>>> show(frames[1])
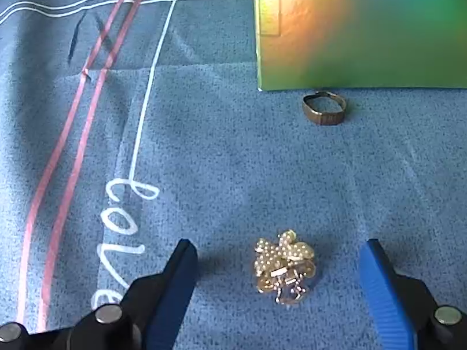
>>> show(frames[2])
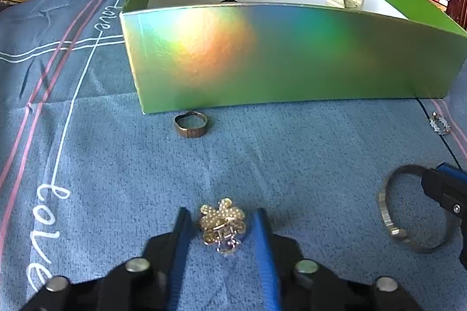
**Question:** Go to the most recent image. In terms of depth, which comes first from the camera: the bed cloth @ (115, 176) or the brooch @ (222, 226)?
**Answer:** The brooch

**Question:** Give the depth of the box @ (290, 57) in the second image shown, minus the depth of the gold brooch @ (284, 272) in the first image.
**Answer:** 30 millimetres

